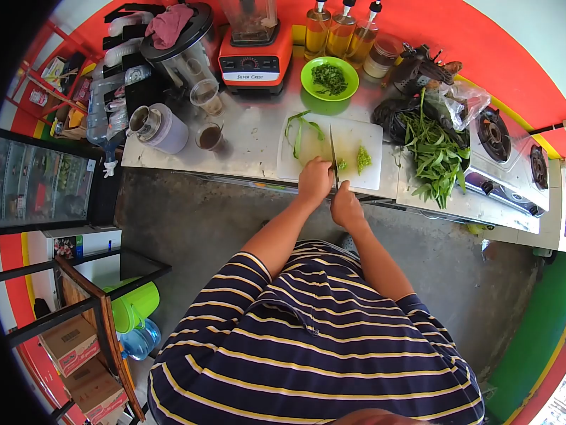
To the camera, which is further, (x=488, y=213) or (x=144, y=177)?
(x=144, y=177)

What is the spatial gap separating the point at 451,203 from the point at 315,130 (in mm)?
519

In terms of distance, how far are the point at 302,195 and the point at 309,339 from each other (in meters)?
0.34

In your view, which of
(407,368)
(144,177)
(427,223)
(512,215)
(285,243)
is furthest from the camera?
(144,177)

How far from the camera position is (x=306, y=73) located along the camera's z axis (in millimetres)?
556

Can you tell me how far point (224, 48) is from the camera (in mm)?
459

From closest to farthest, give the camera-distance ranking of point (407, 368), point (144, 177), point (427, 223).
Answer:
point (407, 368)
point (427, 223)
point (144, 177)

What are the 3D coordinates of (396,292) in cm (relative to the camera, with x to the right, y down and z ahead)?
(22.1, 16.0, 36.8)

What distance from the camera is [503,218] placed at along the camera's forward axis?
21.27 inches

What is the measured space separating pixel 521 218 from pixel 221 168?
4.074 feet

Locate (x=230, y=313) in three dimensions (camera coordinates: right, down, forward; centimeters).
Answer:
(-7.2, 13.1, 25.8)

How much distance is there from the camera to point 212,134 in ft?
1.84

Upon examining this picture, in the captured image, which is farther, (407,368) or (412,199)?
(412,199)

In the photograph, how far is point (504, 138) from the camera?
436mm

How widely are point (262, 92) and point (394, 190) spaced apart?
0.52m

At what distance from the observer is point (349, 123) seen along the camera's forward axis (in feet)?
1.94

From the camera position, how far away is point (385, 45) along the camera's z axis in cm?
49.0

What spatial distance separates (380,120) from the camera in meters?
0.56

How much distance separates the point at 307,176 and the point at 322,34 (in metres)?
0.43

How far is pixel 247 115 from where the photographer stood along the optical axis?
2.053 feet

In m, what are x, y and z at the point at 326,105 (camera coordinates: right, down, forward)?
(0.128, -0.343, 0.626)

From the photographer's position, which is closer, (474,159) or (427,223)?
(474,159)

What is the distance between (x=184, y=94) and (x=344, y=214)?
60.1cm
